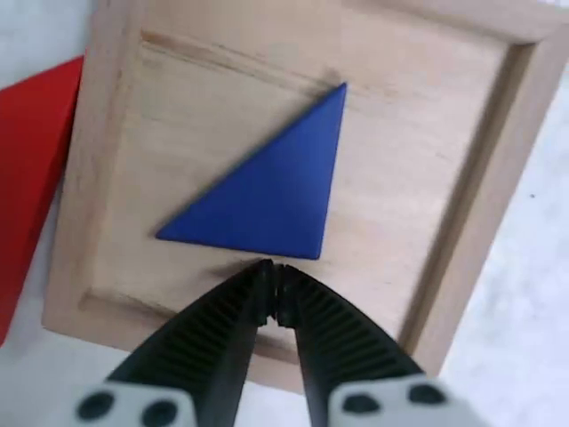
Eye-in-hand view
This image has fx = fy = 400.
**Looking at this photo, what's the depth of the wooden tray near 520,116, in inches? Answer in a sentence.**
Seen from the camera, the wooden tray near 520,116 lies at a depth of 4.1 in.

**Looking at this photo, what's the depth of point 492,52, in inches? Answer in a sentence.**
Seen from the camera, point 492,52 lies at a depth of 4.1 in.

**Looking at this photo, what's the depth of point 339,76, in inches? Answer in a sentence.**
Seen from the camera, point 339,76 lies at a depth of 4.1 in.

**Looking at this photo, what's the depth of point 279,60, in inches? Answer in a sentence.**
Seen from the camera, point 279,60 lies at a depth of 4.1 in.

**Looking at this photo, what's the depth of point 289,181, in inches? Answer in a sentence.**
Seen from the camera, point 289,181 lies at a depth of 4.3 in.

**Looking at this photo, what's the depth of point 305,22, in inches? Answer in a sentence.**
Seen from the camera, point 305,22 lies at a depth of 4.0 in.

